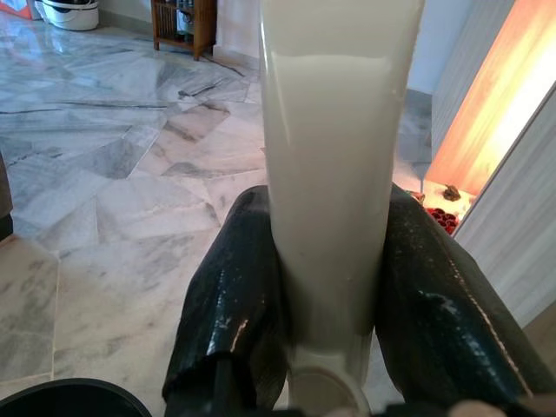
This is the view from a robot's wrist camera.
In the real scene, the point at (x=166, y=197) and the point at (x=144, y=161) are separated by 237 millimeters, point to point.
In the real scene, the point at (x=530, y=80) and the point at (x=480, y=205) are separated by 617 millimeters, point to point.
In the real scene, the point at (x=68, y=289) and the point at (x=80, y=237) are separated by 179 millimeters, point to point.
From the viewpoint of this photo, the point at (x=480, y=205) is 834 millimeters away.
